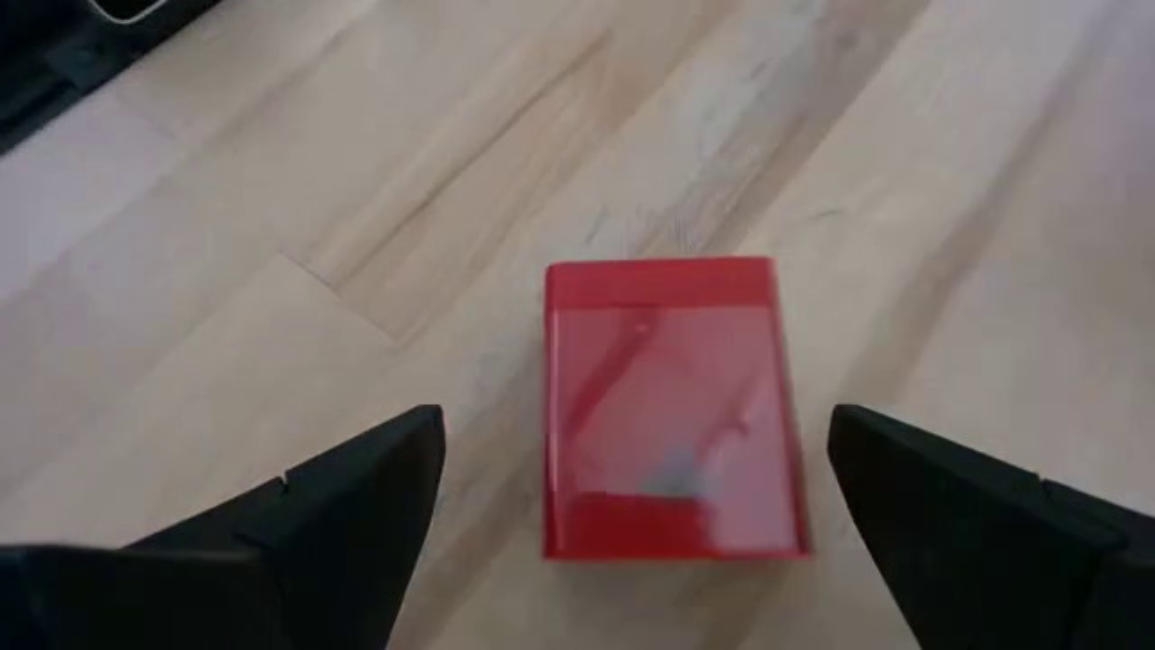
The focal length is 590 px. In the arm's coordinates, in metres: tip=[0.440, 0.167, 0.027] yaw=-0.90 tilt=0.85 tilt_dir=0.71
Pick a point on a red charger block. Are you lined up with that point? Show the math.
Red charger block: at (672, 436)
Going straight down, the gripper lands at: (636, 428)
Error right in the image ≈ 0.005 m
Error up in the image ≈ -0.004 m
Image right, in the arm's axes = (cos(yaw), sin(yaw)) = (cos(-0.90), sin(-0.90)) = (0.622, -0.783)
Image up, in the arm's axes = (-sin(yaw), cos(yaw)) = (0.783, 0.622)
Move = error right × image right + error up × image up = 0.005 × (0.622, -0.783) + (-0.004) × (0.783, 0.622) = (0.000, -0.006) m
Target = tip + move = (0.440, 0.167) + (0.000, -0.006) = (0.440, 0.161) m
Distance to move = √(0.000² + (-0.006)²) = 0.006 m
Lined up (within 0.02 m)? 0.006 < 0.02, so yes
